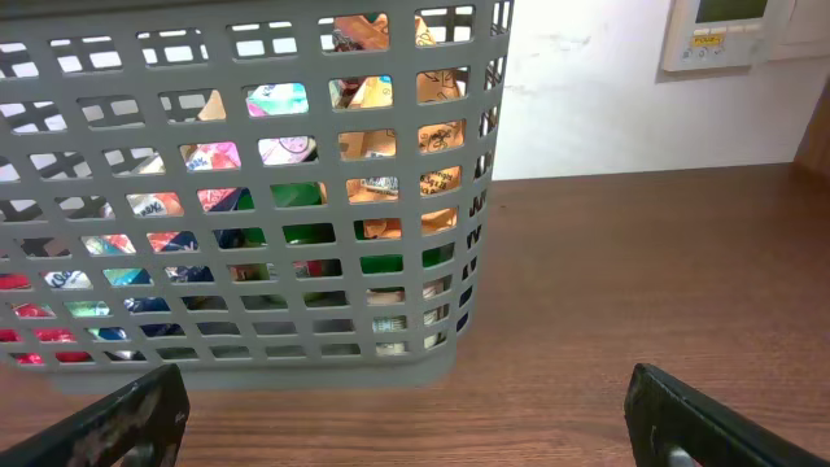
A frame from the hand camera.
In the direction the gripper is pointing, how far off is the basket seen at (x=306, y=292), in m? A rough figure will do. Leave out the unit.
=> 0.14
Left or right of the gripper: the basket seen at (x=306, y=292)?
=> left
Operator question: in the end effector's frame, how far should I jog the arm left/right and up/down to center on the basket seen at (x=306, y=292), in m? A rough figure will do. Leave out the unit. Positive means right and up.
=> (-0.06, -0.06)
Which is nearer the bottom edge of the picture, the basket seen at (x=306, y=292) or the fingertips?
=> the fingertips
